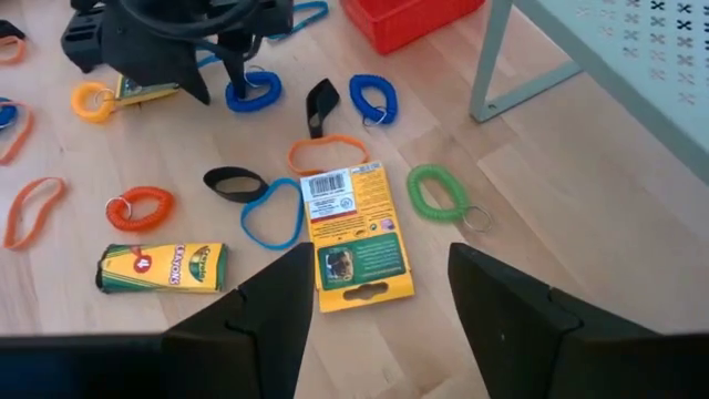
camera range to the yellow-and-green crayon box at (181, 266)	280 millimeters
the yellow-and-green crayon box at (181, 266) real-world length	103 millimeters
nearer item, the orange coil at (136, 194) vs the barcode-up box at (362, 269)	the barcode-up box
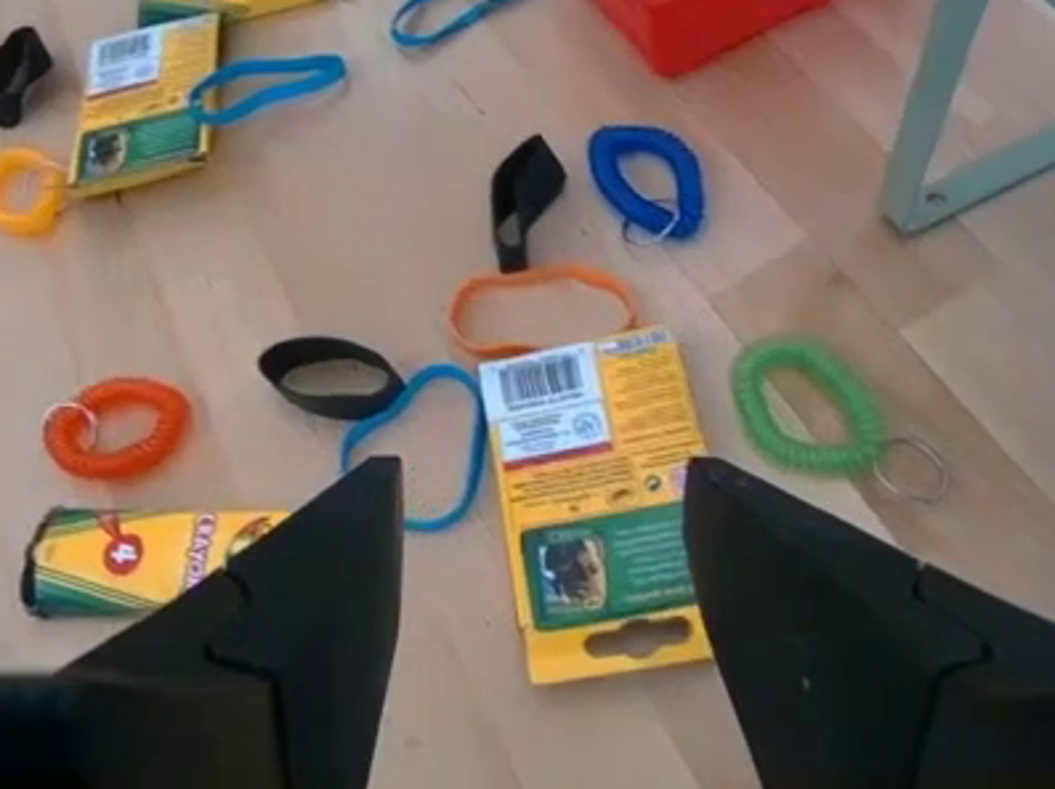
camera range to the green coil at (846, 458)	283 millimeters
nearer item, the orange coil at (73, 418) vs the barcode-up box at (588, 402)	the barcode-up box
